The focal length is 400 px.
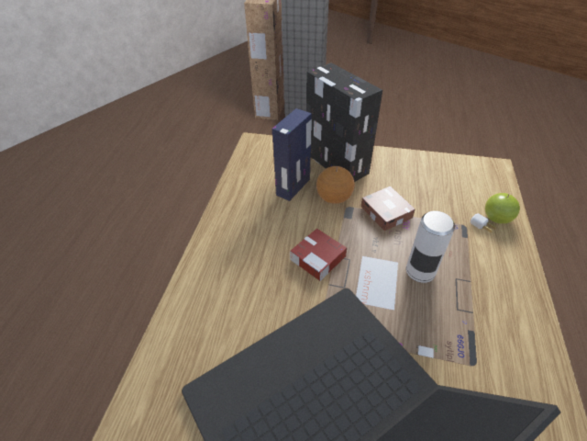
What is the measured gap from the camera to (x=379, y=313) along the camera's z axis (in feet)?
2.194

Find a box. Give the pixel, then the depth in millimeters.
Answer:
[292, 153], 783 millimeters

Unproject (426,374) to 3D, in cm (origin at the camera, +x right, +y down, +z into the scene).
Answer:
(19.6, 22.6, 58.5)

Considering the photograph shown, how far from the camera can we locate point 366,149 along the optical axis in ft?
2.801

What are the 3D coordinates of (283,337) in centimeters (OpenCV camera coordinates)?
(-1.5, 18.5, 62.8)

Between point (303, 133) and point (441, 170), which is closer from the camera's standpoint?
point (303, 133)

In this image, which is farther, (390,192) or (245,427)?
(390,192)

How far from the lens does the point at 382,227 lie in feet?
2.613

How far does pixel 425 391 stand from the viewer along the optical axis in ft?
1.862

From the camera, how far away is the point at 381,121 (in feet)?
8.424

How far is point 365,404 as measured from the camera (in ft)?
1.823

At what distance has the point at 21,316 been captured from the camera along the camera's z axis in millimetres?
1617

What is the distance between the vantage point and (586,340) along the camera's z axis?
59.52 inches

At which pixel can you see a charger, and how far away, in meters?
[481, 222], 0.786 meters

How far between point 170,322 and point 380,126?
2.158 meters

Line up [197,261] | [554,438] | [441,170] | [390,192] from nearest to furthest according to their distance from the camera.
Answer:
[554,438]
[197,261]
[390,192]
[441,170]

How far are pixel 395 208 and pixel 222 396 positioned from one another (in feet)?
1.564

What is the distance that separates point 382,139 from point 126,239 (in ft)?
5.131

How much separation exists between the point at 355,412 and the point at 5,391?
1.440 m
